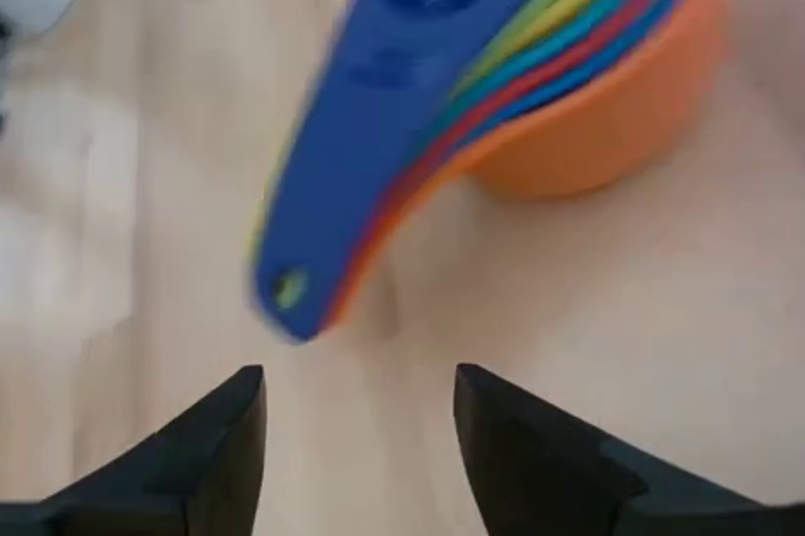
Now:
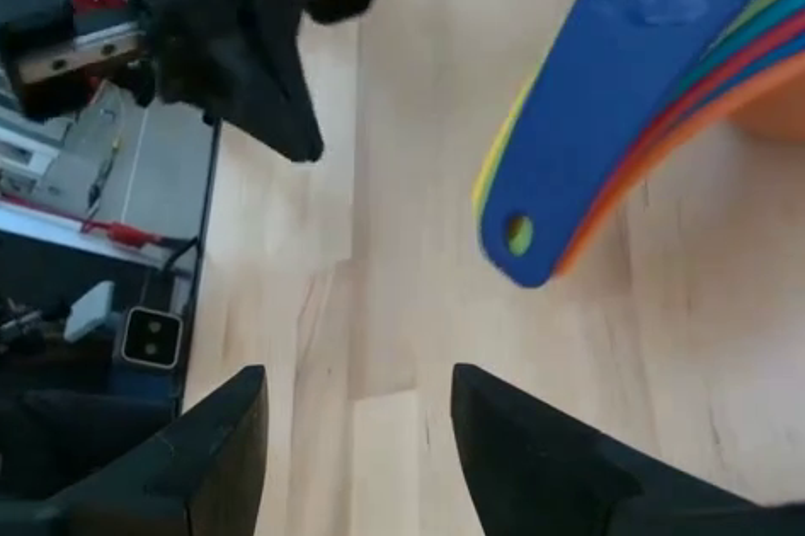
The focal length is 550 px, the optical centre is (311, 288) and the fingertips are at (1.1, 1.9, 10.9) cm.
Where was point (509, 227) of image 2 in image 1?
[278, 282]
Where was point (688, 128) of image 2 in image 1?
[433, 182]
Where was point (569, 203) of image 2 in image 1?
[334, 254]
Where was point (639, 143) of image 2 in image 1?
[391, 197]
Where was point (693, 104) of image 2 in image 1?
[435, 161]
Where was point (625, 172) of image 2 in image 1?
[381, 224]
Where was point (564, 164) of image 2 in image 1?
[328, 215]
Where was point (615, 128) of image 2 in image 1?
[371, 180]
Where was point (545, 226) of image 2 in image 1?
[317, 276]
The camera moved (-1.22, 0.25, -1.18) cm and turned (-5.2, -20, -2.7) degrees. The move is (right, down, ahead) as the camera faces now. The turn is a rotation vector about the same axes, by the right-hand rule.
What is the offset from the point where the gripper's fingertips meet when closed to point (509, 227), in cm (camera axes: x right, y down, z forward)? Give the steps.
Match in image 1: (278, 282)
Lens distortion: small
Corrected for the turn = (278, 282) rotated by (5.2, 20, 2.7) degrees = (477, 233)
Parallax in x = 477 - 509 = -32 px
Pixels from centre = 477 - 311 = 166 px
Depth = (focal length × move right - pixels from centre × move ahead) / parallax = (550 × (-1.22) - 166 × (-1.18)) / (-32) = (-671 - (-195.88)) / (-32) = -475.12 / (-32) = 14.8 cm
Right of the camera = (x - centre x) × depth / focal length = (509 - 311) × 14.8 / 550 = 5.3 cm
Down from the camera = (y - centre y) × depth / focal length = (227 - 288) × 14.8 / 550 = -1.6 cm
Offset = (right, down, depth) - fingertips = (5.3, -1.6, 14.8) - (1.1, 1.9, 10.9) = (4.2, -3.5, 3.9) cm
Between the fingers? no
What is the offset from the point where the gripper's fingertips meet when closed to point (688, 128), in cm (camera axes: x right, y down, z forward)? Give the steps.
Match in image 1: (433, 182)
Lens distortion: small, but the shift is too small to rely on once the turn is undone
Depth by eye ≈ 11.9 cm
Right of the camera = (x - centre x) × depth / focal length = (688 - 311) × 11.9 / 550 = 8.2 cm
Down from the camera = (y - centre y) × depth / focal length = (128 - 288) × 11.9 / 550 = -3.5 cm
Offset = (right, down, depth) - fingertips = (8.2, -3.5, 11.9) - (1.1, 1.9, 10.9) = (7.1, -5.4, 1.0) cm
Between the fingers? no
